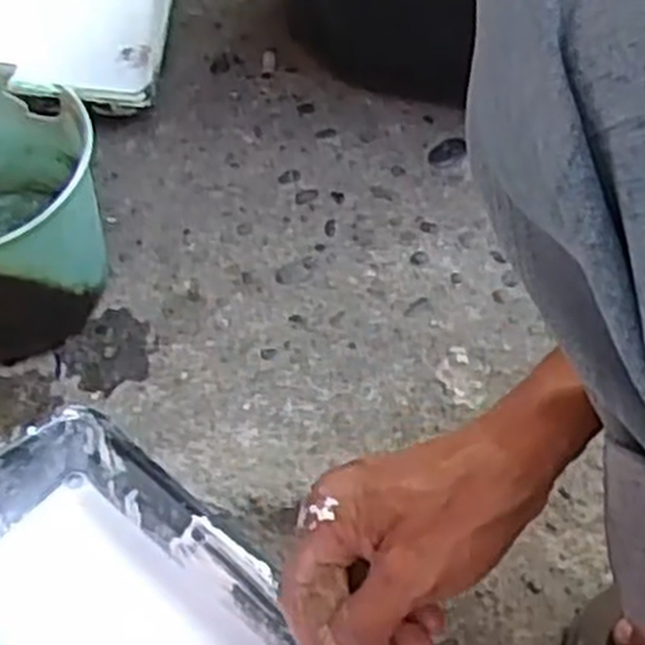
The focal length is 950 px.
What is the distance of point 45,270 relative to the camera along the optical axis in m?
0.52

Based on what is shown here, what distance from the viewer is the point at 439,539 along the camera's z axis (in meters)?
0.33

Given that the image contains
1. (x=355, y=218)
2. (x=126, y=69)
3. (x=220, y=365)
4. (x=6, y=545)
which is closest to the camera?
(x=6, y=545)

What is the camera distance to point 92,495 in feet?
1.63

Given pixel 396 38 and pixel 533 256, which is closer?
pixel 533 256

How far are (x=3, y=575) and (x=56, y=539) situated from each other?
3.0 cm

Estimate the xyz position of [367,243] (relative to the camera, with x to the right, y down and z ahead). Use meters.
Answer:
(0.030, -0.053, 0.632)

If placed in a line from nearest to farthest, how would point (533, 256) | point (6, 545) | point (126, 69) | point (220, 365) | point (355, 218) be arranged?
point (533, 256) < point (6, 545) < point (220, 365) < point (355, 218) < point (126, 69)

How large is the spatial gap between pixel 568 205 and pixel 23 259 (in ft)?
1.20

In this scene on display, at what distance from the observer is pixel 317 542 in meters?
0.35

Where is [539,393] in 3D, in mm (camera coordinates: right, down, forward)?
(79, 26, 347)

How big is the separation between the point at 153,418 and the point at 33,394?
0.07 meters

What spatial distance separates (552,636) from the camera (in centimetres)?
48.3

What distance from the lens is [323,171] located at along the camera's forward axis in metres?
0.67

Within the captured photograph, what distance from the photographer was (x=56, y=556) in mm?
489

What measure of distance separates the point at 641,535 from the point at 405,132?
16.19 inches

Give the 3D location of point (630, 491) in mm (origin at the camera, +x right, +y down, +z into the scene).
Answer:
(109, 60, 338)

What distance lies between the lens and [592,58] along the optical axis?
6.99 inches

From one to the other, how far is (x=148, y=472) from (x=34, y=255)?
5.33 inches

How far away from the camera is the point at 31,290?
536 mm

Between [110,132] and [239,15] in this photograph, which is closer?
[110,132]

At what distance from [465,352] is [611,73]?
411mm

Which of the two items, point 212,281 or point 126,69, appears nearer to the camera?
point 212,281
